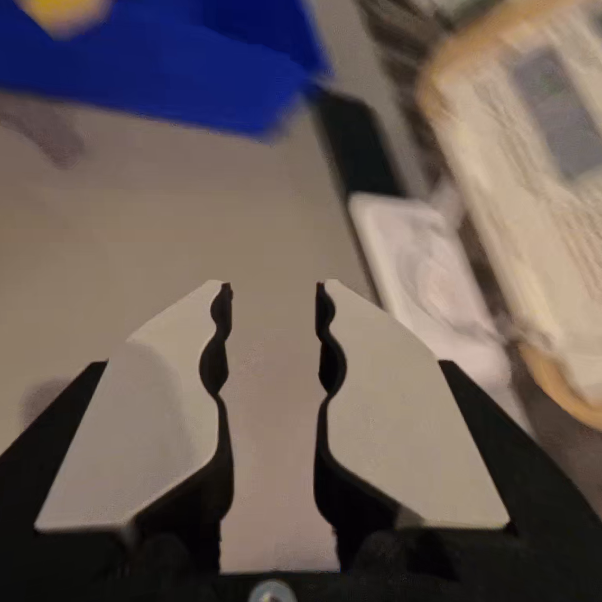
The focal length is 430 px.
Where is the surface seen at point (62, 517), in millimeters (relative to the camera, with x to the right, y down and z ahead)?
(-36, 33, 61)

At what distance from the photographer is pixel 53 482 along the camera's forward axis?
0.07 meters

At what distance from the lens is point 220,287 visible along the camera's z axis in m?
0.12

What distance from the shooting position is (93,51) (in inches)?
11.73

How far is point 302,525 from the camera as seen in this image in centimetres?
31.4

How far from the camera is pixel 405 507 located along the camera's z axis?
0.215 ft

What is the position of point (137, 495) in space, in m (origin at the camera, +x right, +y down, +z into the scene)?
(-0.026, 0.031, 0.065)

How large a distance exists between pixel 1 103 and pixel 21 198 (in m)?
0.08

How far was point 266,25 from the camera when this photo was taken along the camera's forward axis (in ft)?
1.46

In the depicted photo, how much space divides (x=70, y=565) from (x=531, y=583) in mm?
62

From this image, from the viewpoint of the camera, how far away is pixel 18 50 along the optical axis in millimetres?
283

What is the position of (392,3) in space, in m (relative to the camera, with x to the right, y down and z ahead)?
(0.564, -1.887, 2.787)

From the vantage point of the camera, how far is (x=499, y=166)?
1.198 feet

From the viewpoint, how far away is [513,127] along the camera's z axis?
0.36m
